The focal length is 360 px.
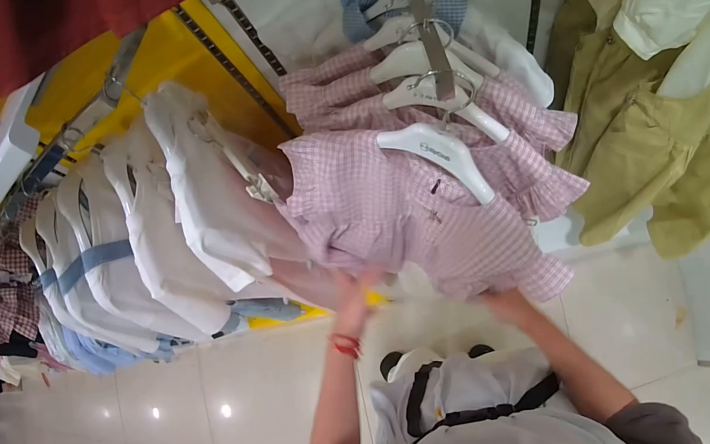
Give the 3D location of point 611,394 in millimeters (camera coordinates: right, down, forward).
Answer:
(274, 178, 283)

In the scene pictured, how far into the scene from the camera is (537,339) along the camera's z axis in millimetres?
388

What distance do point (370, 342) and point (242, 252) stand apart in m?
0.890

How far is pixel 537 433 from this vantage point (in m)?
0.221

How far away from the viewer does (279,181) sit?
1.986 ft

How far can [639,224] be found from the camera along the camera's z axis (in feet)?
3.462

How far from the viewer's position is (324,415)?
0.388 meters

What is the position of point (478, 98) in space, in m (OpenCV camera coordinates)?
(0.149, -0.163, 0.424)

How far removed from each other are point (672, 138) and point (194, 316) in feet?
2.488

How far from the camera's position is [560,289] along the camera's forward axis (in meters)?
0.351

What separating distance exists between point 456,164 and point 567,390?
0.974 ft

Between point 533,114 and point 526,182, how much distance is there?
0.088m

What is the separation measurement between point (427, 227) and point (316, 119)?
215 millimetres

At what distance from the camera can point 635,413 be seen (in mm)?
243

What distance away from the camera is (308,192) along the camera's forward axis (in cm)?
47.5

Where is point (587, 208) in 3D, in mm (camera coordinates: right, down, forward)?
(534, -51, 722)

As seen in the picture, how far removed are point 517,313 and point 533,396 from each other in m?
0.111

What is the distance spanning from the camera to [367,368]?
4.128 feet
